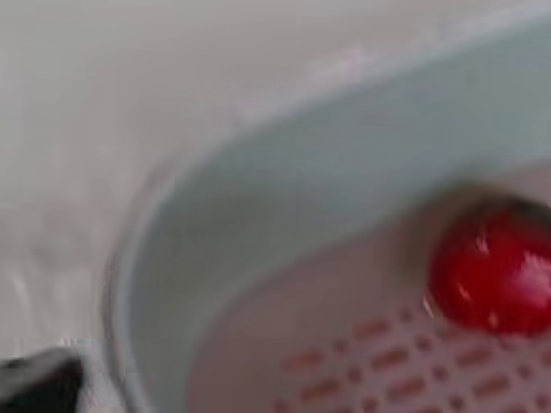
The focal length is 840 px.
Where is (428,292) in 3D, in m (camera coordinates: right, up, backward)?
(0.033, -0.019, -0.181)

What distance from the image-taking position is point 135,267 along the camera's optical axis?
134 mm

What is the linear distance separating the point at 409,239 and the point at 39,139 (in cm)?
10.7

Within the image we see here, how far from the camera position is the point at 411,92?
0.495ft

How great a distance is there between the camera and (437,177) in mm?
172

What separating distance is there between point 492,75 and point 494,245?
0.034m

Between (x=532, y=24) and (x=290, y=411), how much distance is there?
8.8cm

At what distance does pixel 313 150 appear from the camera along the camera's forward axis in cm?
15.2

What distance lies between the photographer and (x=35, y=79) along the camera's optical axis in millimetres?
242

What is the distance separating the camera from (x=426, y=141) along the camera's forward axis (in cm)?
16.2

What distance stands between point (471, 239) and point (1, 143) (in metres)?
0.131

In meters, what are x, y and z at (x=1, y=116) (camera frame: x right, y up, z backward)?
(-0.075, 0.024, -0.236)

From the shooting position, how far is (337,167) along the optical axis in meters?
0.159

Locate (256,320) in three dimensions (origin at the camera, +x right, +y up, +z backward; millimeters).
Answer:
(-4, -24, -179)

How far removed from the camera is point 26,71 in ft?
0.800

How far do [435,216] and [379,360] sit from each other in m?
0.034

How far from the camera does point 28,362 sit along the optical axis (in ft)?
0.324
